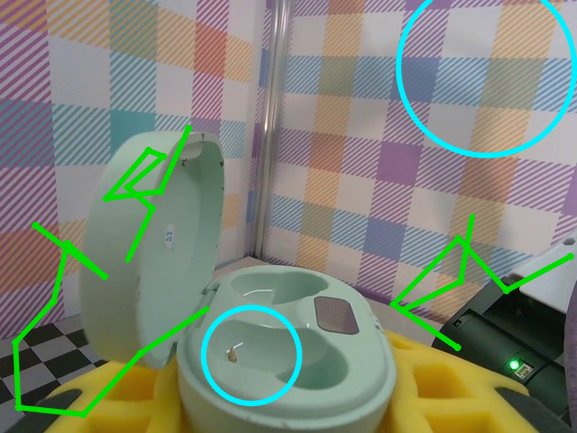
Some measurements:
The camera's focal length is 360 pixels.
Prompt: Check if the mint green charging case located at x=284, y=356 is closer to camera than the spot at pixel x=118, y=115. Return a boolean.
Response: True

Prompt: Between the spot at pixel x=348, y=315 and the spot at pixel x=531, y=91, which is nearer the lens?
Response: spot at pixel x=348, y=315

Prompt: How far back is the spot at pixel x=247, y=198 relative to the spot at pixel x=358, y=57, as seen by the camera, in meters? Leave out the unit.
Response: 0.153

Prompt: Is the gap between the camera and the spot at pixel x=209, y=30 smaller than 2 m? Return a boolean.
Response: True

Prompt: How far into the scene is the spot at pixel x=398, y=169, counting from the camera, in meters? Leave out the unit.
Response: 0.785

